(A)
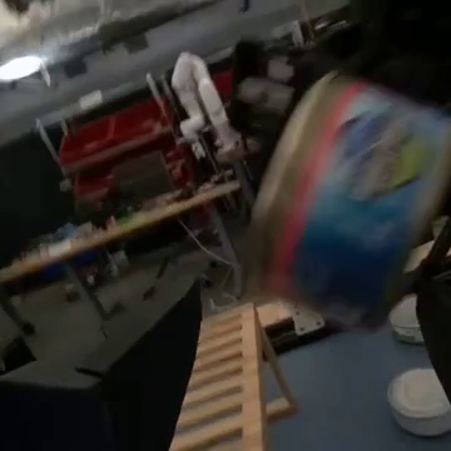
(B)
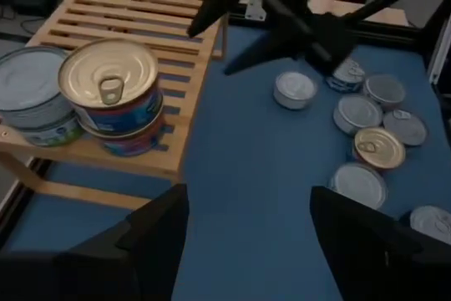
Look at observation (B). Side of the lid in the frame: left.
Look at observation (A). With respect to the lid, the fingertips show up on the left side of the frame.
